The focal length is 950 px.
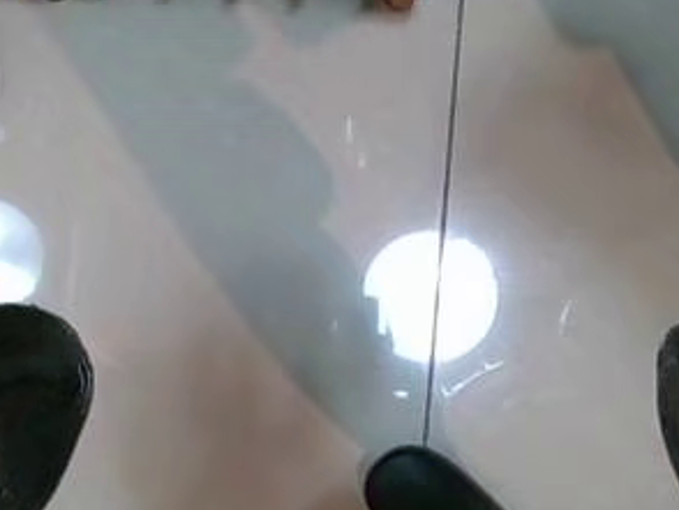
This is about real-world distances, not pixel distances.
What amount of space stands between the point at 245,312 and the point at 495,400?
19.1 centimetres

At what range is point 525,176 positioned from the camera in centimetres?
68.1

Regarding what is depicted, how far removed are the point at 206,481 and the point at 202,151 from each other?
243 mm

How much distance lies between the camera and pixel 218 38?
2.253 ft

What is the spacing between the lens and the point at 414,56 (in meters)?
0.684

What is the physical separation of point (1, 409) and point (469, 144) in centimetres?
62.4

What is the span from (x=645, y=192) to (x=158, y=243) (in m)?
0.353

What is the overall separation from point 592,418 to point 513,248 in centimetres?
13.4

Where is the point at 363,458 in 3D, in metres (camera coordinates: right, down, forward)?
(0.016, 0.149, 0.680)

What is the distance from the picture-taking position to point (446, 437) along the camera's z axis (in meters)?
0.678

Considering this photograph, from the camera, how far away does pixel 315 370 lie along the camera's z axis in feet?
2.236

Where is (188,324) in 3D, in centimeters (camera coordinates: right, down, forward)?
(-11.3, 5.2, 68.4)

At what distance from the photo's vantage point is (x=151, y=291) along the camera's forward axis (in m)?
0.685

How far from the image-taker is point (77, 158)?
2.258 ft

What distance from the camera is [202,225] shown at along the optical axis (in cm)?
68.5

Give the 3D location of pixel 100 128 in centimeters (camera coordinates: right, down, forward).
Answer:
(-17.9, -9.3, 68.8)

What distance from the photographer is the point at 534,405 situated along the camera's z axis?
2.221 feet

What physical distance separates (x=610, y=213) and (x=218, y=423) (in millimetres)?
321
